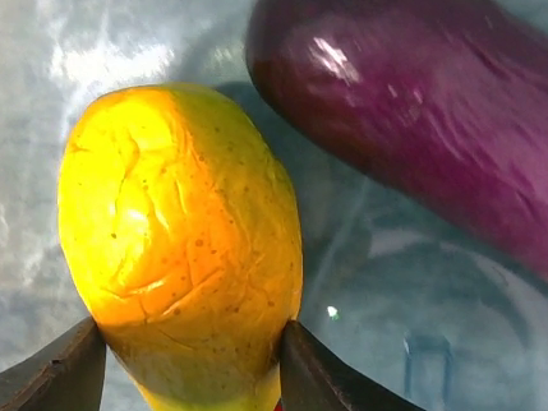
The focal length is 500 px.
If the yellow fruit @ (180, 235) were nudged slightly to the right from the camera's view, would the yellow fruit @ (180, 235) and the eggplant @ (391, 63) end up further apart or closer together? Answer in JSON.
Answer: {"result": "closer together"}
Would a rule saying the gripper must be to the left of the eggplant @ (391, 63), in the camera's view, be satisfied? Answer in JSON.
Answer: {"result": "yes"}
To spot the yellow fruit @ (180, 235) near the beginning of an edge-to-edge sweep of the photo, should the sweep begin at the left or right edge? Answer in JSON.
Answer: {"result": "left"}
